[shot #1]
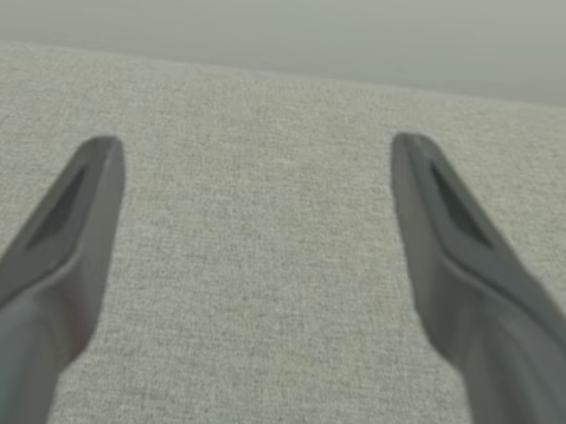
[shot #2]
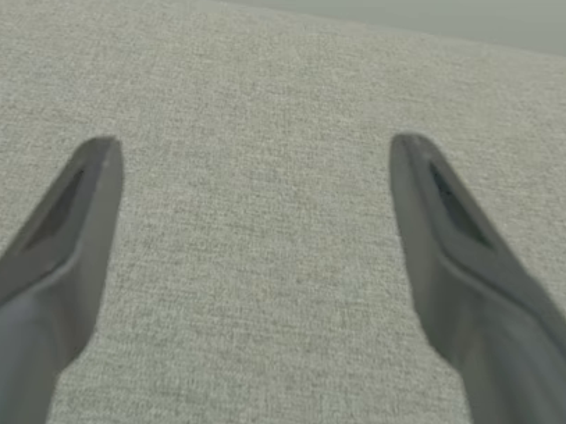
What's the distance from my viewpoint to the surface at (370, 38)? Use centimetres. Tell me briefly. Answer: Roughly 39.8 centimetres from the viewpoint.
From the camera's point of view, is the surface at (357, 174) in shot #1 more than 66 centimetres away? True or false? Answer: False
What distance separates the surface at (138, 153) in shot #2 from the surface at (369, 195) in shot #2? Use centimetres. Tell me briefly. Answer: Looks like 9.6 centimetres.
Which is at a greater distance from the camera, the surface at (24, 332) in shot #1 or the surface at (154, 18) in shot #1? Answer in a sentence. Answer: I'd go with the surface at (154, 18) in shot #1.
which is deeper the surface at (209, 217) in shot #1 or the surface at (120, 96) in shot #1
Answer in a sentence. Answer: The surface at (120, 96) in shot #1 is the more distant one.
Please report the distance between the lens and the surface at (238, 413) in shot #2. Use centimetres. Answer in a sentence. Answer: It's 20.7 centimetres away.
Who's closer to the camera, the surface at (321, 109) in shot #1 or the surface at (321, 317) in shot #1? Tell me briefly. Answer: the surface at (321, 317) in shot #1
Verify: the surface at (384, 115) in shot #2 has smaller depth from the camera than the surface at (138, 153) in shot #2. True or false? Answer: False
